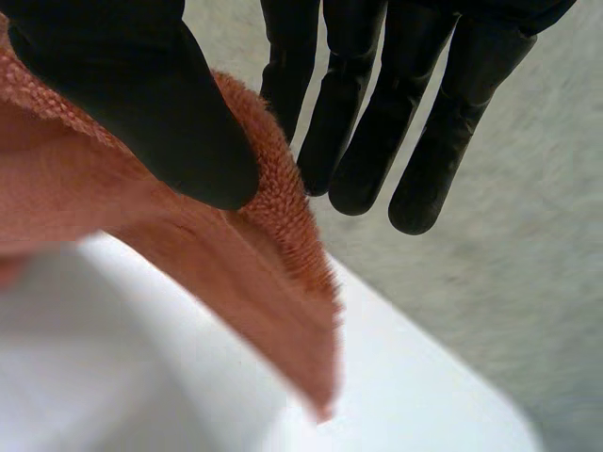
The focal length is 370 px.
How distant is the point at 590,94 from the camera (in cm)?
54.2

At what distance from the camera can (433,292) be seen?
2.161ft

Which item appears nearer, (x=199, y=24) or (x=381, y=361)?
(x=381, y=361)

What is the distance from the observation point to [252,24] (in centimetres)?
70.0

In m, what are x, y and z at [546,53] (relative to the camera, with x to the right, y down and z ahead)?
(0.374, -0.255, 0.553)

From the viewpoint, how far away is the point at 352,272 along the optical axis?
0.700m

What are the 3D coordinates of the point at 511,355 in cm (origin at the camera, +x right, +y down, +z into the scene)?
(36.5, 22.8, 63.1)

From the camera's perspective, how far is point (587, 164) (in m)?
0.556

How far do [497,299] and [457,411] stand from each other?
198mm

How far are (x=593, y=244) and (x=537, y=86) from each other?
259mm

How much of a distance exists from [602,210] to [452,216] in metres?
0.212

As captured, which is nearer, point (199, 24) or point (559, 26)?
point (559, 26)

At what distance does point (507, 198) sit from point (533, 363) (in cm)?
28.6

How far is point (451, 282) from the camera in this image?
2.120 ft

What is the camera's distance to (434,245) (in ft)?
2.122

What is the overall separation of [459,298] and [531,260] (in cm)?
13.0

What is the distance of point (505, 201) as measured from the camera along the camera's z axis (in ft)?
1.970

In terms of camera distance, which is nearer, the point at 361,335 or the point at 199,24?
the point at 361,335

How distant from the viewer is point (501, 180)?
597 millimetres

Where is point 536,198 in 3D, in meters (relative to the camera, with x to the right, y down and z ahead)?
(0.379, -0.039, 0.585)

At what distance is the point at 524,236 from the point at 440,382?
0.887 ft
